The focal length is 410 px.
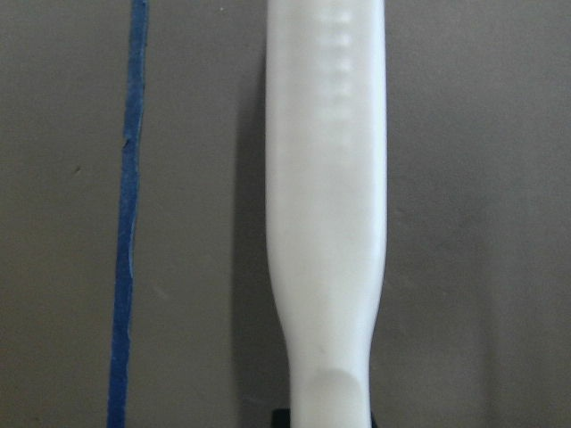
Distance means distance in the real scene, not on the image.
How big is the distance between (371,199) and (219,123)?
0.101 m

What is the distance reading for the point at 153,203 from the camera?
0.703 feet

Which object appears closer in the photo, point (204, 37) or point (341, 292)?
point (341, 292)

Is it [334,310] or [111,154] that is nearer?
[334,310]

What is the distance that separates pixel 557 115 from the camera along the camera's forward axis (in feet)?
0.655

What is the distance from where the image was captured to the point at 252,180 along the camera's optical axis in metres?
0.210

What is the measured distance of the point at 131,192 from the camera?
0.706 feet

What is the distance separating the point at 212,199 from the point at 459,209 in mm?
123

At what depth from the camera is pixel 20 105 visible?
8.68 inches

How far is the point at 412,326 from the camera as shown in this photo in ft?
0.667

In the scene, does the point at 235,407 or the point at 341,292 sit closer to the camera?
the point at 341,292

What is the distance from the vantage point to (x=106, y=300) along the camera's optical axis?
0.215m

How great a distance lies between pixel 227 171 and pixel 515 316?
0.158m

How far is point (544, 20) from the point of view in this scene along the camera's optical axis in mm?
201

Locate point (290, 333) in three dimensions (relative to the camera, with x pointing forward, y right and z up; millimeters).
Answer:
(143, 1, -42)

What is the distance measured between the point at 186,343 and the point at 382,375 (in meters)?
0.100

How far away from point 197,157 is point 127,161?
38mm

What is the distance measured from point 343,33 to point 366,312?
100mm

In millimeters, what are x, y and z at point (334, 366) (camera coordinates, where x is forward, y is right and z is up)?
(137, 16, -51)

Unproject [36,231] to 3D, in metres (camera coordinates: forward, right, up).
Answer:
(0.218, -0.133, -0.010)

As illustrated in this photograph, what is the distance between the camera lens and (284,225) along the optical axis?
0.477 ft
